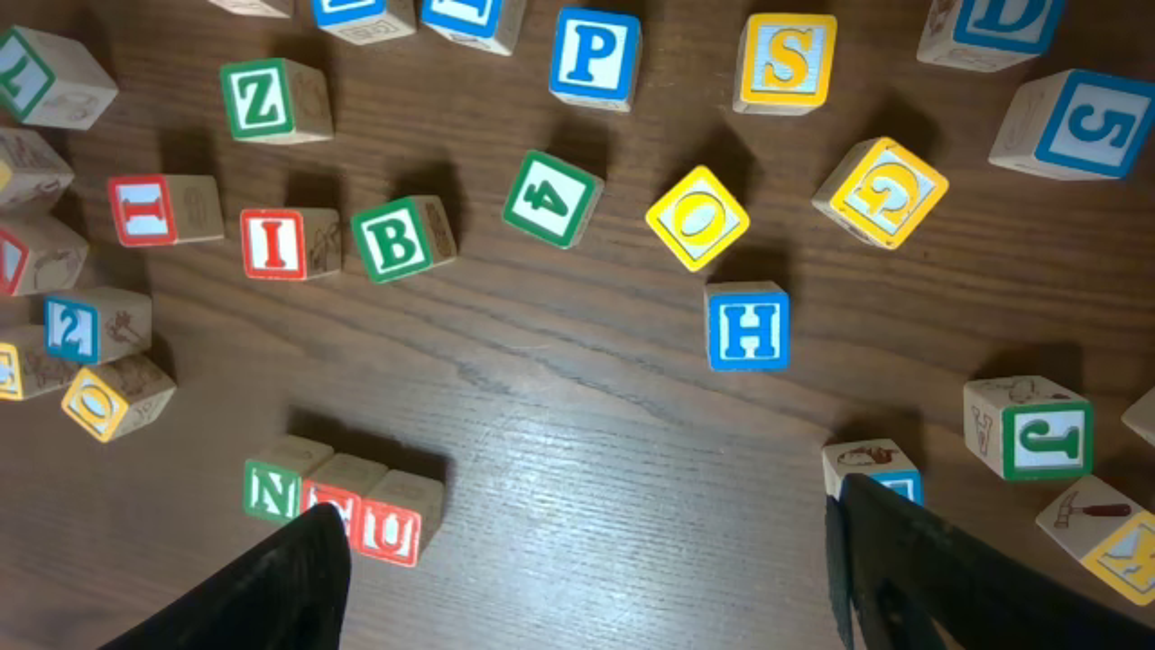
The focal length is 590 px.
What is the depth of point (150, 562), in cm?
34.3
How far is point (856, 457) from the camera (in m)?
0.25
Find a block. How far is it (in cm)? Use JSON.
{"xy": [600, 35], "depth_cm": 21.2}
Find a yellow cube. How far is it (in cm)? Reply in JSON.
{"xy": [879, 192], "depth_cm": 20.9}
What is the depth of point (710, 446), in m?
0.27
